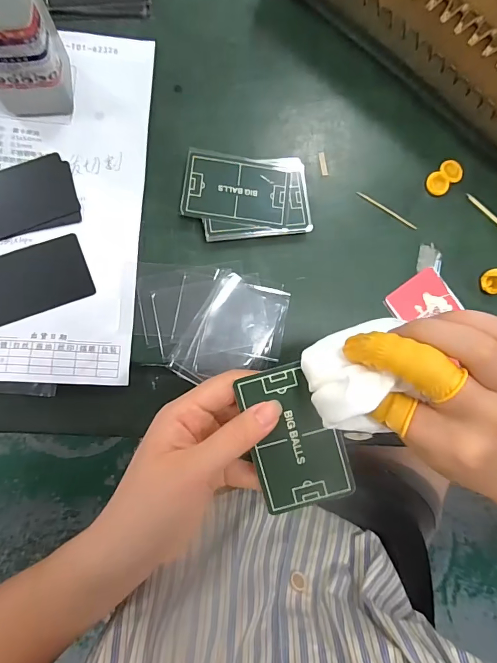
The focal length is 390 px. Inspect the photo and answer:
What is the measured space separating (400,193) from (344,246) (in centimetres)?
7.4

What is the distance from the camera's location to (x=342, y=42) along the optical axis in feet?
1.17

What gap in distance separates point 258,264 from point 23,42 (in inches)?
8.46

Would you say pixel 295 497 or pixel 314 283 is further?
pixel 314 283

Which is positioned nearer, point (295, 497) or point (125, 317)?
point (295, 497)

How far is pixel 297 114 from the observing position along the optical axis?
345mm

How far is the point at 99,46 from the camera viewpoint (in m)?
0.33

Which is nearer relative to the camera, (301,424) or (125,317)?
(301,424)

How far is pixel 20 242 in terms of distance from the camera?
0.988ft

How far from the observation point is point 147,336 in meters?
0.31

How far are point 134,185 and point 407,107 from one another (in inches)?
10.20

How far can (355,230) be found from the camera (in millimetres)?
338

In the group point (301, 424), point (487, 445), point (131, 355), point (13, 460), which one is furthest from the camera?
point (13, 460)

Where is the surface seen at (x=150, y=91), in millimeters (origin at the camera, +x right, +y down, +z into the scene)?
(-83, -204, 329)

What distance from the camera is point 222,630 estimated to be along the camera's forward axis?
0.24 meters

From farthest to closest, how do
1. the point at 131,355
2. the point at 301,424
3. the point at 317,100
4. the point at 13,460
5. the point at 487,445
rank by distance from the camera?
the point at 13,460, the point at 317,100, the point at 131,355, the point at 301,424, the point at 487,445

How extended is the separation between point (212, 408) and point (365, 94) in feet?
1.05

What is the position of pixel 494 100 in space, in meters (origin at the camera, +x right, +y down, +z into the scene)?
(0.202, -0.189, 0.316)

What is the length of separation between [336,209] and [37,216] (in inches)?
9.72

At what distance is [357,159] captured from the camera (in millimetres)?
347

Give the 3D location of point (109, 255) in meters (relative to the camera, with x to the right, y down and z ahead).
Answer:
(-0.110, -0.060, 0.307)

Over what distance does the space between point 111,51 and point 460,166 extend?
32.4 cm

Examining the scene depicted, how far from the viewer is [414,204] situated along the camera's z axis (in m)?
0.35
